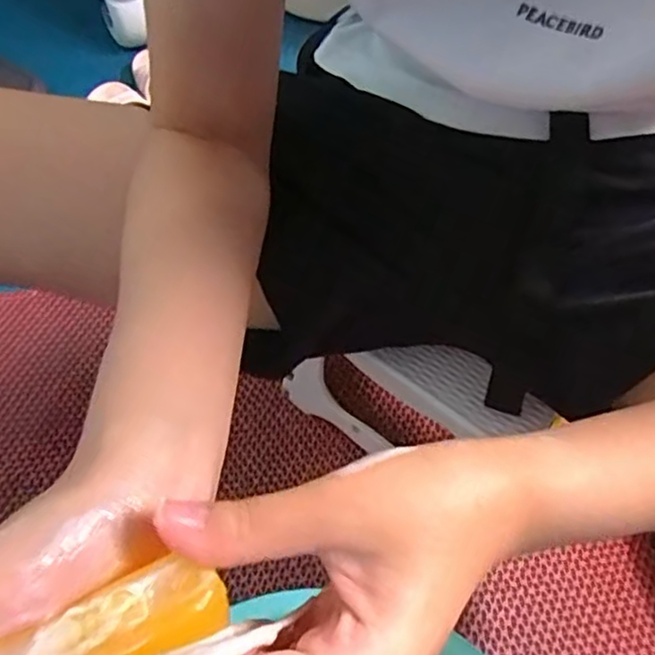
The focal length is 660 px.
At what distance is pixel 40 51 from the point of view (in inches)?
52.88

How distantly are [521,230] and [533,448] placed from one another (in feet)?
0.61

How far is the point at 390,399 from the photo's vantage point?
0.70 meters

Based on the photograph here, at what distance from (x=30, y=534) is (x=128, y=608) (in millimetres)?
33

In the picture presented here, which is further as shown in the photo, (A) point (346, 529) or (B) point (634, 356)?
(B) point (634, 356)

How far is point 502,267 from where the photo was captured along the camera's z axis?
0.39 metres

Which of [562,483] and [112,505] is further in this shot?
[562,483]

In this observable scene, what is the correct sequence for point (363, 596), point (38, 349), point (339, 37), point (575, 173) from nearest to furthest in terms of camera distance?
point (363, 596)
point (575, 173)
point (339, 37)
point (38, 349)

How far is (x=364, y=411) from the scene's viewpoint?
2.273 feet

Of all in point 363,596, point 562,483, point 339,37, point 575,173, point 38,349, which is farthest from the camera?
point 38,349

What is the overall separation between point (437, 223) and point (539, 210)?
6.0 centimetres

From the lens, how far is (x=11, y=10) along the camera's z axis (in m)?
1.28

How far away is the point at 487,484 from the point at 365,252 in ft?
0.77

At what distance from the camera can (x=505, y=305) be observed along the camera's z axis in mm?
394

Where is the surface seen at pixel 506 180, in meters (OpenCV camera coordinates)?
(0.102, -0.084, 0.370)

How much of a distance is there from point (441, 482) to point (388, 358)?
0.31m

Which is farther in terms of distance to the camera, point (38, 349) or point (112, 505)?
point (38, 349)

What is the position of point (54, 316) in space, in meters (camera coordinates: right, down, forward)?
(-0.221, -0.009, 0.530)

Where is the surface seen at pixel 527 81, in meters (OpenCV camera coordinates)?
(0.076, -0.094, 0.245)

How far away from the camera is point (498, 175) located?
1.219 feet

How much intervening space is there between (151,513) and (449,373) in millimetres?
331

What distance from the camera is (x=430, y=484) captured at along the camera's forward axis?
0.668 ft

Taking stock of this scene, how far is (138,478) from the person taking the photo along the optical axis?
0.672 feet
